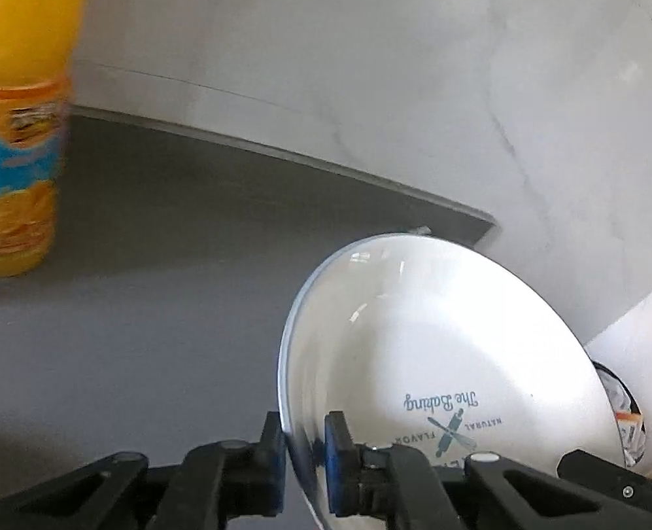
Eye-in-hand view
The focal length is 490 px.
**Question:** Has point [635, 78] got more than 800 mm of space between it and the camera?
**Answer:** no

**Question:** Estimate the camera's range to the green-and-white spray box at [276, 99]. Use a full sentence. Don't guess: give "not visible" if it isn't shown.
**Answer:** not visible

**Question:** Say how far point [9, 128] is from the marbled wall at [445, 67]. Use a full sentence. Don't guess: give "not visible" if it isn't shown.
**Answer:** The direct distance between point [9, 128] and the marbled wall at [445, 67] works out to 396 mm.

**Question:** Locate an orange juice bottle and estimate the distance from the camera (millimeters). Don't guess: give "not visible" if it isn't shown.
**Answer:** [13, 87], 215 mm

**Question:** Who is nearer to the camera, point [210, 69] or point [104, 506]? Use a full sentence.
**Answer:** Looking at point [210, 69] and point [104, 506], the camera sits closer to point [104, 506].

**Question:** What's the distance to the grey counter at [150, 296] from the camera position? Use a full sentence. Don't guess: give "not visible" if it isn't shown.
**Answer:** The z-distance from the camera to the grey counter at [150, 296] is 369 mm.

